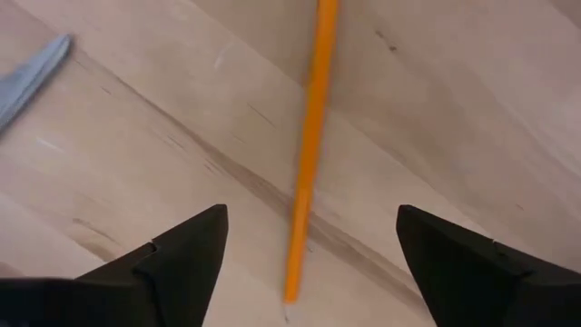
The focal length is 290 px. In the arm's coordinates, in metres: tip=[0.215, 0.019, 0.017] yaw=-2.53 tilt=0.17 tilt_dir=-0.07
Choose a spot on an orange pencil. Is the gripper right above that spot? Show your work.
Orange pencil: pixel (321, 81)
Where the gripper would land: (325, 182)
Offset right in the picture ≈ -0.003 m
Offset up in the picture ≈ 0.048 m
Picture right, in the arm's axes = (cos(yaw), sin(yaw)) = (cos(-2.53), sin(-2.53)) = (-0.819, -0.574)
Picture up, in the arm's axes = (-sin(yaw), cos(yaw)) = (0.574, -0.819)
Move = offset right * picture right + offset up * picture up = -0.003 * (-0.819, -0.574) + 0.048 * (0.574, -0.819) = (0.030, -0.038) m
Target = tip + move = (0.215, 0.019) + (0.030, -0.038) = (0.245, -0.019) m
Distance to move = sqrt(0.030^2 + (-0.038)^2) = 0.048 m
Lined up (within 0.02 m)? 0.048 >= 0.02, so no
